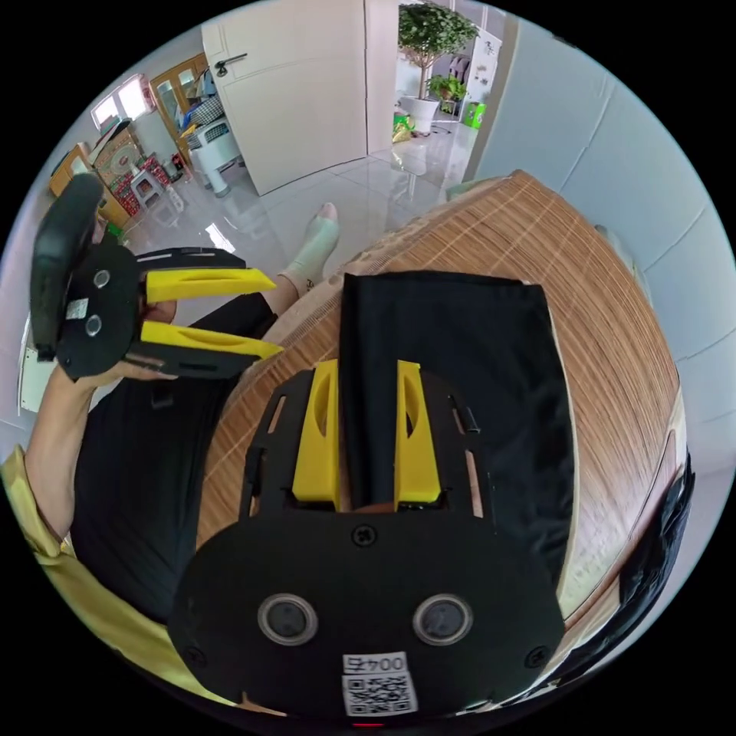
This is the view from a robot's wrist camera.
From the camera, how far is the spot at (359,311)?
219 mm.
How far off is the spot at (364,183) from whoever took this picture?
1033 mm.
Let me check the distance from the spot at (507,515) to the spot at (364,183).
1618 mm.
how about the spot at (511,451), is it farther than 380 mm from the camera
Nope.
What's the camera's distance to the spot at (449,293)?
228 mm.
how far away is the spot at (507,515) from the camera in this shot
174 mm.
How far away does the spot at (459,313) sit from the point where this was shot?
223 mm.
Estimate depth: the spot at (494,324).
221 mm.
